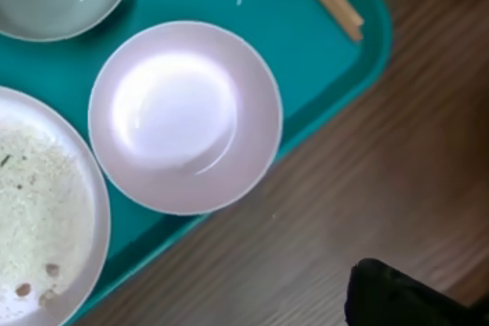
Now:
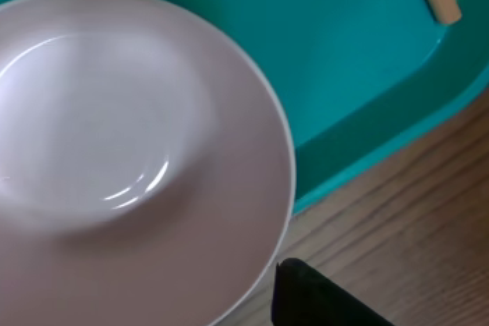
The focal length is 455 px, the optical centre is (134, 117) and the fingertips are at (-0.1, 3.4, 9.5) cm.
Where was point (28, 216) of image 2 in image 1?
[142, 161]
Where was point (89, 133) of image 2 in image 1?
[175, 114]
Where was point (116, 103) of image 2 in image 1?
[188, 97]
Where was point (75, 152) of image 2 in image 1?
[168, 125]
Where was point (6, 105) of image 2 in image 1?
[133, 100]
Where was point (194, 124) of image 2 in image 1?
[229, 103]
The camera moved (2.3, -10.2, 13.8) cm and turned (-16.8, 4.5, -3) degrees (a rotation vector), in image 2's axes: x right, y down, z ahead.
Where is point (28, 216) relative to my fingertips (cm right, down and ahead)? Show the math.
Match in image 1: (142, 161)
Lens distortion: small
Corrected for the turn = (142, 161) rotated by (16.8, -4.5, 3) degrees = (107, 26)
Disparity in y = 26 - 216 = -190 px
Pixels from centre = 26 - 117 = -91 px
Depth = (focal length × move down - pixels from centre × move ahead) / disparity = (455 × (-10.2) - (-91) × 13.8) / (-190) = (-4641 - (-1255.8)) / (-190) = -3385.2 / (-190) = 17.8 cm
Right of the camera = (x - centre x) × depth / focal length = (28 - 134) × 17.8 / 455 = -4.1 cm
Down from the camera = (y - centre y) × depth / focal length = (216 - 117) × 17.8 / 455 = 3.9 cm
Offset = (right, down, depth) - fingertips = (-4.1, 3.9, 17.8) - (-0.1, 3.4, 9.5) = (-4.0, 0.5, 8.3) cm
Is that point where the fingertips would close? no
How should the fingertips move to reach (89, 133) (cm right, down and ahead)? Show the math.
Match in image 1: (175, 114)
Lens distortion: small
Corrected for the turn = (175, 114) rotated by (16.8, -4.5, 3) degrees = (144, -22)
Disparity in y = -22 - 133 = -155 px
Pixels from centre = -22 - 117 = -139 px
Depth = (focal length × move down - pixels from centre × move ahead) / disparity = (455 × (-10.2) - (-139) × 13.8) / (-155) = (-4641 - (-1918.2)) / (-155) = -2722.8 / (-155) = 17.6 cm
Right of the camera = (x - centre x) × depth / focal length = (89 - 134) × 17.6 / 455 = -1.7 cm
Down from the camera = (y - centre y) × depth / focal length = (133 - 117) × 17.6 / 455 = 0.6 cm
Offset = (right, down, depth) - fingertips = (-1.7, 0.6, 17.6) - (-0.1, 3.4, 9.5) = (-1.6, -2.8, 8.1) cm
Is that point where the fingertips would close? no
